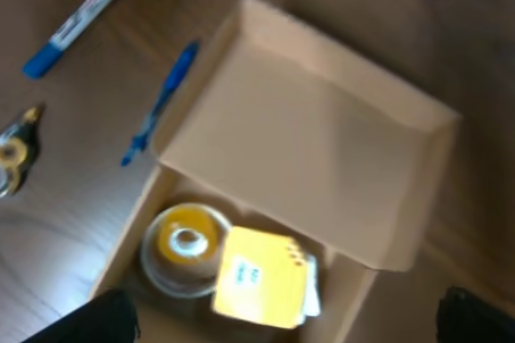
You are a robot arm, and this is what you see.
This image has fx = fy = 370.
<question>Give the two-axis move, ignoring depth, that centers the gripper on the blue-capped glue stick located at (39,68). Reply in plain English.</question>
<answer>For the TCP to aim directly at the blue-capped glue stick located at (39,68), the required in-plane correction is 23.6 centimeters to the left and 2.4 centimeters up.</answer>
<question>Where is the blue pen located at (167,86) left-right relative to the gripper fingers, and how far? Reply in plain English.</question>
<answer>In the left-right direction, the blue pen located at (167,86) is displaced from the claw by 11.8 centimeters to the left.</answer>
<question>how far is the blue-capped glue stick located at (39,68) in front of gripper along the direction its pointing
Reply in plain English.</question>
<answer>The forward distance from the fingertips along the gripper's pointing direction to the blue-capped glue stick located at (39,68) is 28.9 centimeters.</answer>
